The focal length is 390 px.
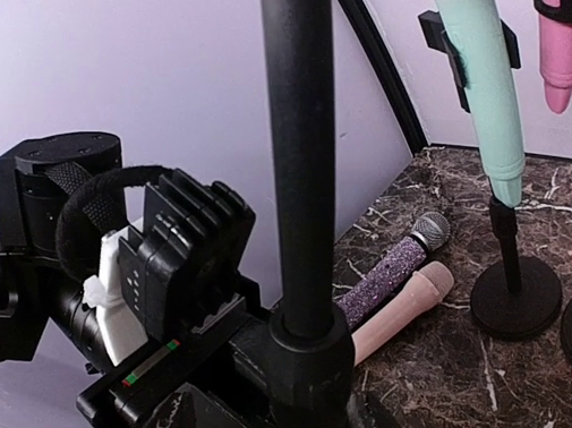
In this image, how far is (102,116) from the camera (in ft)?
1.51

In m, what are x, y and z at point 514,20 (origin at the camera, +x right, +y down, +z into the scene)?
(0.320, -0.265, 0.429)

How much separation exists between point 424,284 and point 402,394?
0.413 ft

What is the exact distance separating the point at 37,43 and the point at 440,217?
0.58 metres

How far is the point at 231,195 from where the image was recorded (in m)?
0.10

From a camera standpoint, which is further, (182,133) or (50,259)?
(182,133)

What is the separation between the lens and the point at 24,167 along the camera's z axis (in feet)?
0.49

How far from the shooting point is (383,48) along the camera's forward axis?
657 mm

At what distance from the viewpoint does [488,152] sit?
0.764ft

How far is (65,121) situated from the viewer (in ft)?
1.43

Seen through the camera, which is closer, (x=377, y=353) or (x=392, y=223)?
(x=377, y=353)

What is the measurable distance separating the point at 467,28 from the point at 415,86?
0.54 metres

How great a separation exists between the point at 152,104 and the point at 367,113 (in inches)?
15.38

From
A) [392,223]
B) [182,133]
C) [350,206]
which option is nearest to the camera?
[182,133]

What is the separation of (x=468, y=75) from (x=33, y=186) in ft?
0.79

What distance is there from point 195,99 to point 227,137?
75mm

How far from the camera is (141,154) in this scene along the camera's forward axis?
498 millimetres

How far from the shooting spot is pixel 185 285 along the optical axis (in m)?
0.10

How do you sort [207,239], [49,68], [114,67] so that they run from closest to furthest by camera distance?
1. [207,239]
2. [49,68]
3. [114,67]

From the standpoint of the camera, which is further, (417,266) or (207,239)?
(417,266)

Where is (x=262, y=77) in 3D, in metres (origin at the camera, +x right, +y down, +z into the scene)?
(-0.036, -0.210, 0.574)

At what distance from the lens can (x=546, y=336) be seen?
32.6 centimetres

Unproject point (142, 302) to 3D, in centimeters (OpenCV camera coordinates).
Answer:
(-4.1, 2.6, 10.5)
